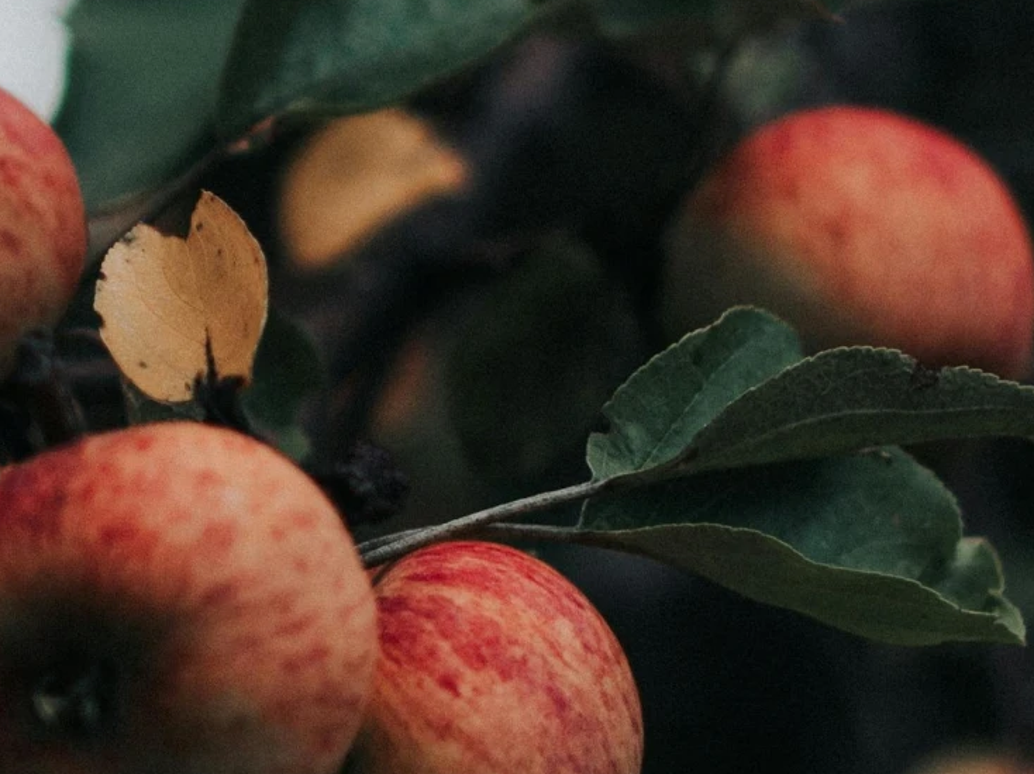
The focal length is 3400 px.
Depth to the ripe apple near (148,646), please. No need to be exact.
43 cm

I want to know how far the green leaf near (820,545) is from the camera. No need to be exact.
49 cm

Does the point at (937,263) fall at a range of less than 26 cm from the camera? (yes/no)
no

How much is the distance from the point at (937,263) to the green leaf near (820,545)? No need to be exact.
10 cm

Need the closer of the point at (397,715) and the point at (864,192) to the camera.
the point at (397,715)

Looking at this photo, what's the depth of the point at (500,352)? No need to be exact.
60 cm

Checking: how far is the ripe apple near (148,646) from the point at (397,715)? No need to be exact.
4 cm

